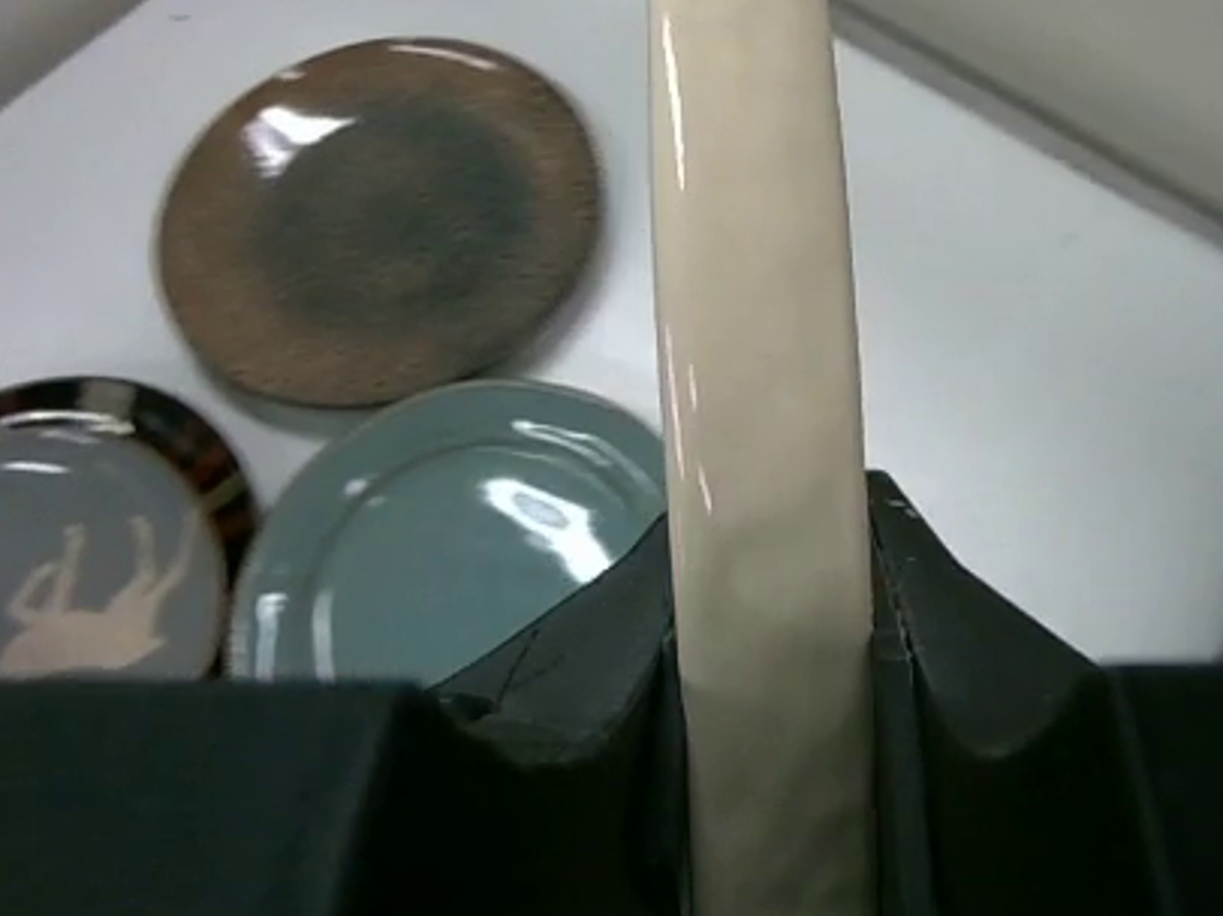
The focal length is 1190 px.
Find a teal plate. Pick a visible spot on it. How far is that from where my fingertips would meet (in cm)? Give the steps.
Where the fingertips would meet: at (791, 490), depth ≈ 14.9 cm
Teal plate: at (477, 501), depth ≈ 56.6 cm
Ahead = object depth − fingertip depth = 56.6 − 14.9 = 41.7 cm
Right of the fingertips ≈ -15.0 cm
Down from the fingertips ≈ 6.4 cm
Straight-line distance = √(ahead² + right² + down²) = √(41.7² + (-15.0)² + 6.4²) = 44.8 cm
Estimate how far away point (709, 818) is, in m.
0.080
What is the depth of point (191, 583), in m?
0.537
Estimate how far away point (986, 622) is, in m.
0.092
